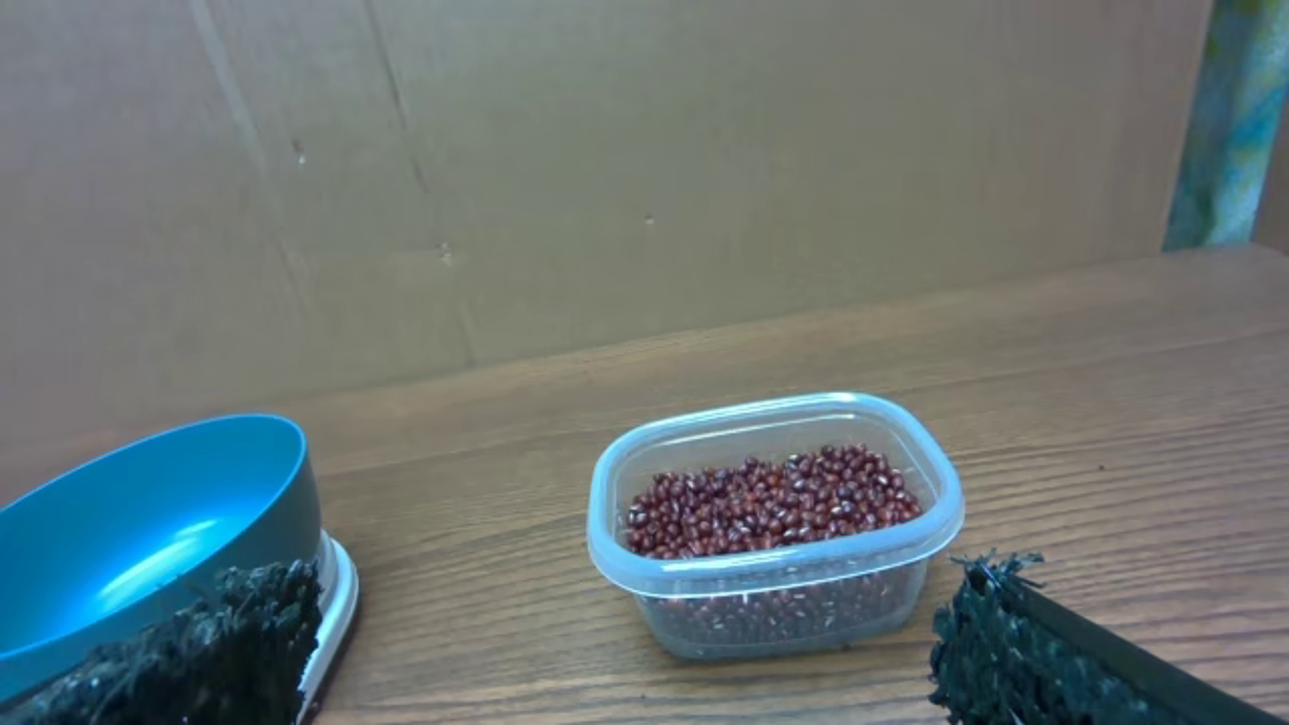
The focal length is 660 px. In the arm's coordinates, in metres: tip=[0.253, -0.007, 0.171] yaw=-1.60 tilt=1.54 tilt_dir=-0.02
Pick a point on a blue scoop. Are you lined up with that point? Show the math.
Blue scoop: at (190, 504)
Going straight down, the gripper lands: below the image
Gap right in the image ≈ -0.294 m
Gap up in the image ≈ 0.232 m
Image right, in the arm's axes = (cos(yaw), sin(yaw)) = (cos(-1.60), sin(-1.60)) = (-0.029, -1.000)
Image up, in the arm's axes = (-sin(yaw), cos(yaw)) = (1.000, -0.029)
Move = gap right · image right + gap up · image up = -0.294 · (-0.029, -1.000) + 0.232 · (1.000, -0.029) = (0.241, 0.287) m
New position = tip + move = (0.253, -0.007) + (0.241, 0.287) = (0.494, 0.280) m
Distance to move = √(0.241² + 0.287²) = 0.375 m
Lined up (within 0.02 m)? 0.375 ≥ 0.02, so no
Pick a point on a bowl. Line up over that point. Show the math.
Bowl: at (802, 597)
Going straight down, the gripper lands: below the image
Gap right in the image ≈ 0.041 m
Gap up in the image ≈ 0.124 m
Image right, in the arm's axes = (cos(yaw), sin(yaw)) = (cos(-1.60), sin(-1.60)) = (-0.029, -1.000)
Image up, in the arm's axes = (-sin(yaw), cos(yaw)) = (1.000, -0.029)
Move = gap right · image right + gap up · image up = 0.041 · (-0.029, -1.000) + 0.124 · (1.000, -0.029) = (0.123, -0.045) m
New position = tip + move = (0.253, -0.007) + (0.123, -0.045) = (0.376, -0.052) m
Distance to move = √(0.123² + (-0.045)²) = 0.131 m
Lined up already (within 0.02 m)? 0.131 ≥ 0.02, so no
